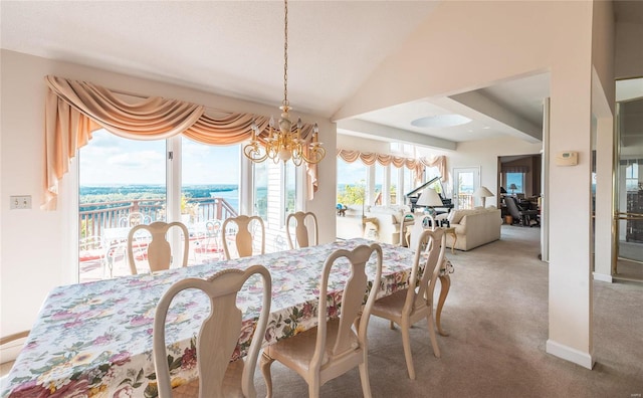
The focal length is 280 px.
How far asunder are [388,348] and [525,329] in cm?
139

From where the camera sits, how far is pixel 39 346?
1.09 meters

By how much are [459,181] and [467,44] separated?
8.50 m

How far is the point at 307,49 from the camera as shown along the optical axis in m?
3.18

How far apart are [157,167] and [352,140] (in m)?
5.67

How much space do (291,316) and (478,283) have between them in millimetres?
3365

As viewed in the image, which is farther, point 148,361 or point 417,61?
point 417,61

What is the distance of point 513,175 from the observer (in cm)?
1195

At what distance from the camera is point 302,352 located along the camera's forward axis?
1.58 metres

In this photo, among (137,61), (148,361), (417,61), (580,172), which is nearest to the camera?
(148,361)

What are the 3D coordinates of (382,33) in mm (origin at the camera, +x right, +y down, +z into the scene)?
(700, -1903, 3260)

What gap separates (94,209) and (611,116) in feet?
21.5

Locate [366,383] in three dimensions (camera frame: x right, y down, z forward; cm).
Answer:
(26, 108, 165)

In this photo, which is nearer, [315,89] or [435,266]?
[435,266]

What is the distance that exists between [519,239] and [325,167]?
5.57 meters

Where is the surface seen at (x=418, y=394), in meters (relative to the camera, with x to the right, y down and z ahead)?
(0.63, 1.27, 1.84)

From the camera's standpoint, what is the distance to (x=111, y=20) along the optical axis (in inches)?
91.4

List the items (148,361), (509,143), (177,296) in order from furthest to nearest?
(509,143) > (177,296) > (148,361)

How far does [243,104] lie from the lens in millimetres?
3691

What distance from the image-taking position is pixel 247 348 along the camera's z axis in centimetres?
130

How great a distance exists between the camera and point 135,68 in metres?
2.79

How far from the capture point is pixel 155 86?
302 centimetres

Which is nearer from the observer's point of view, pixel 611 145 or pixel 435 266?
pixel 435 266
